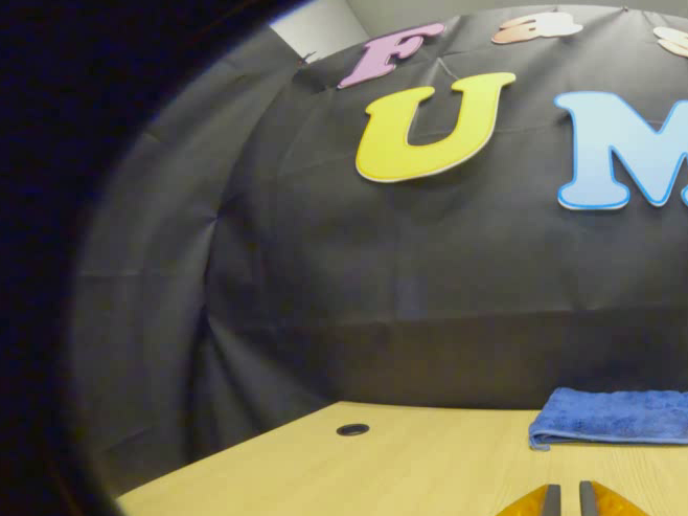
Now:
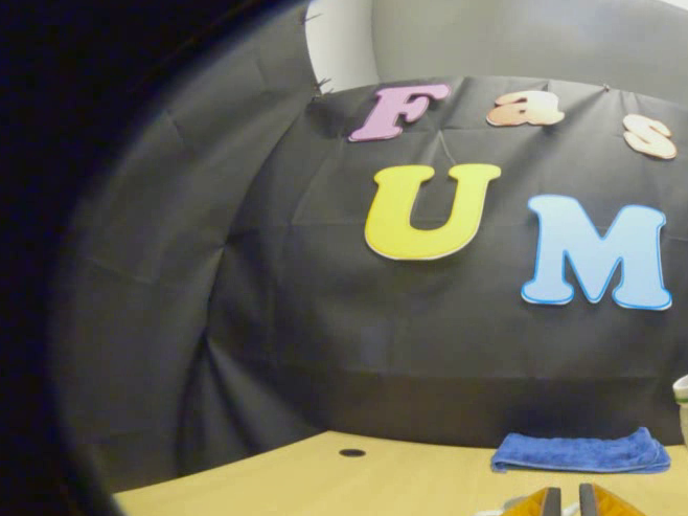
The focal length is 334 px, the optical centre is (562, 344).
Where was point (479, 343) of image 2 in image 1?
[507, 270]
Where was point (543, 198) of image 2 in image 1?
[573, 95]
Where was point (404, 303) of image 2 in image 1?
[407, 231]
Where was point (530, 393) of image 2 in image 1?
[582, 332]
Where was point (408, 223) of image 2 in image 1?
[405, 142]
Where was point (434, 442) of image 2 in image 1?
[459, 406]
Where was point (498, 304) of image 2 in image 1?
[527, 216]
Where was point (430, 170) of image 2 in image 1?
[429, 89]
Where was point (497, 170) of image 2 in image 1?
[510, 76]
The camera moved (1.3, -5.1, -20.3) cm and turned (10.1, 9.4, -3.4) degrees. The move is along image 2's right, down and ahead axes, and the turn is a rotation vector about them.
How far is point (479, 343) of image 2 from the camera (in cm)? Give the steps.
Same point in image 1: (507, 270)
Lens distortion: too large to triangulate
Estimated depth ≈ 73.9 cm
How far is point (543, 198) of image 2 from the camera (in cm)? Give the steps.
Same point in image 1: (573, 95)
Lens distortion: too large to triangulate
Estimated depth ≈ 79.1 cm
